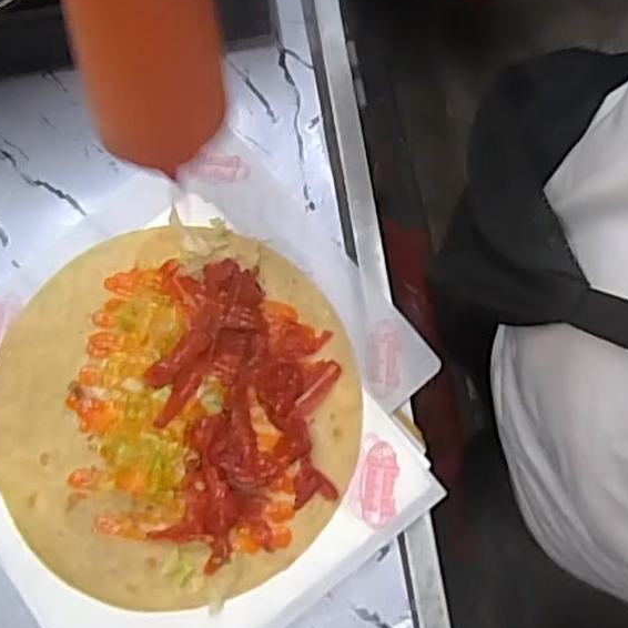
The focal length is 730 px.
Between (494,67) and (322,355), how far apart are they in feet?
5.07

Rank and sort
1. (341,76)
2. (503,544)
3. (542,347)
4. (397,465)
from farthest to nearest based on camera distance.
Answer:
(503,544) → (341,76) → (397,465) → (542,347)

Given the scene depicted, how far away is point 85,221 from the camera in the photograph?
1.697ft

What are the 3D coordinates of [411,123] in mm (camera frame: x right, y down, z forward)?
(227, -448, 1680)

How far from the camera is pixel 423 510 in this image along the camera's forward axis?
475 millimetres

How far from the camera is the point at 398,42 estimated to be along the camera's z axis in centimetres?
173.8

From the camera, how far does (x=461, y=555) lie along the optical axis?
136.9cm

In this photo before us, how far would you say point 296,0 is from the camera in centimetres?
54.6

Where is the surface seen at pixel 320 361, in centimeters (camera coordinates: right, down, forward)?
(0.4, 3.1, 49.2)

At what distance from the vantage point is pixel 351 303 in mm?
505

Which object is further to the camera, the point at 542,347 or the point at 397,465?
the point at 397,465

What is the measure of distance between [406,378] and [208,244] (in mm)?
166

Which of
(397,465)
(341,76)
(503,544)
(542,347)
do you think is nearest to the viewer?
(542,347)

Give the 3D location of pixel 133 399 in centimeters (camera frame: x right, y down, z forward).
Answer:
(-12.0, 5.6, 48.3)

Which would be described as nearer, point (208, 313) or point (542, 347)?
point (542, 347)

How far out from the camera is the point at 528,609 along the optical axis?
1362 millimetres

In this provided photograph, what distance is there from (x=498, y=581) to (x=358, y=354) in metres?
1.03

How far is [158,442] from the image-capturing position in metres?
0.48

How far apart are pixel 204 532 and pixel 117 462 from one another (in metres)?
0.07

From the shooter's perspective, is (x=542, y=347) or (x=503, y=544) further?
(x=503, y=544)

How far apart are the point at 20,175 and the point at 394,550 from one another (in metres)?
0.37

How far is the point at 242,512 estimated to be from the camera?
468 millimetres

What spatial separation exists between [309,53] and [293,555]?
36.3 cm
